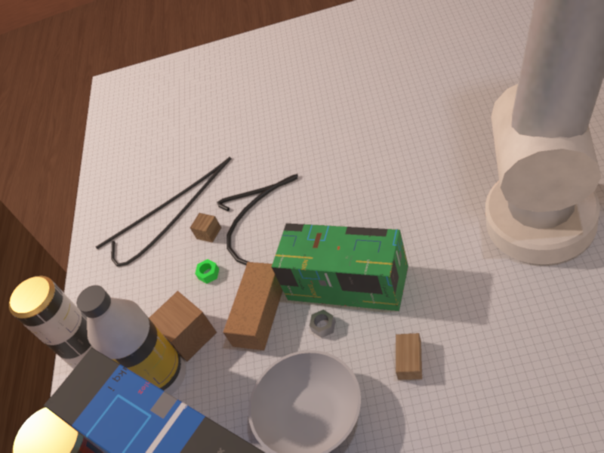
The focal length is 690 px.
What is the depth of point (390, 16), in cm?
110.3
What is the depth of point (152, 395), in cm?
54.4
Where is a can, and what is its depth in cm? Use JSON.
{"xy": [51, 318], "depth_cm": 74.1}
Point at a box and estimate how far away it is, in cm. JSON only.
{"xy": [342, 266], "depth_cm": 73.6}
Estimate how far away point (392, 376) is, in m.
0.723
